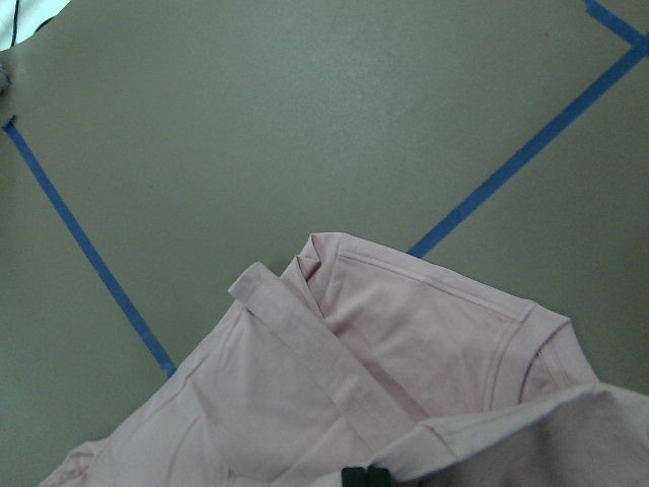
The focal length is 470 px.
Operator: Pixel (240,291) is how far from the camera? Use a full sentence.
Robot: The scene depth at pixel (240,291) is 0.35m.
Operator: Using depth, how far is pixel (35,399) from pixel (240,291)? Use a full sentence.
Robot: The straight-line distance between pixel (35,399) and pixel (240,291) is 0.19m.
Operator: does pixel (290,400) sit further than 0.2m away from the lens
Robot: Yes
